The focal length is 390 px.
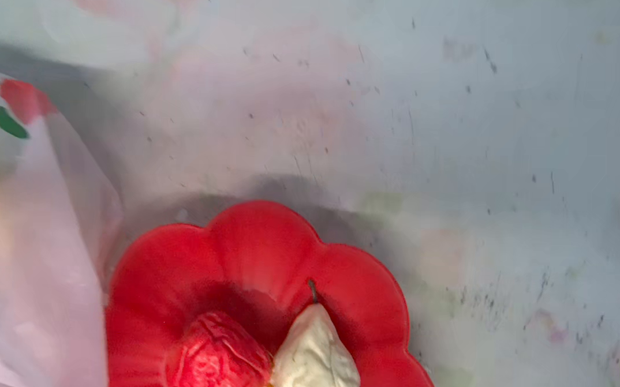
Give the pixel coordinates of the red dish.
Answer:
(352, 273)

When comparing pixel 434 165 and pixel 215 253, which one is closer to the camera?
pixel 215 253

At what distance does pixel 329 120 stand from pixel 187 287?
0.621ft

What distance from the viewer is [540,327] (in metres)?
0.359

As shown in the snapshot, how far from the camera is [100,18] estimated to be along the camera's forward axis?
36.0cm

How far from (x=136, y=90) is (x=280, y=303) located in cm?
22.7

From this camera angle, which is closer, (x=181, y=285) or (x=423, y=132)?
(x=181, y=285)

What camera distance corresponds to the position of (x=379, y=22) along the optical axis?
1.325 ft

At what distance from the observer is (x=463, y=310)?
13.84 inches

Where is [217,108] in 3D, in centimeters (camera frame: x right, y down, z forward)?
(-8.8, -7.4, 35.7)

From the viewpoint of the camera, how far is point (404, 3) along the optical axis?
1.356 feet

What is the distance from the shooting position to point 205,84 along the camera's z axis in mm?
361

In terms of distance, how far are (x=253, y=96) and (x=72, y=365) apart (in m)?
0.256

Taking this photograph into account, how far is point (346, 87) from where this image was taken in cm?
38.2

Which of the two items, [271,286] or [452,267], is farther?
[452,267]

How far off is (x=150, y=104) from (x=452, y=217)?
0.286 m

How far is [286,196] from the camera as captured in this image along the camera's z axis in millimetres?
348

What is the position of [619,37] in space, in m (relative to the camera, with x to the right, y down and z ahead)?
(0.278, -0.136, 0.437)
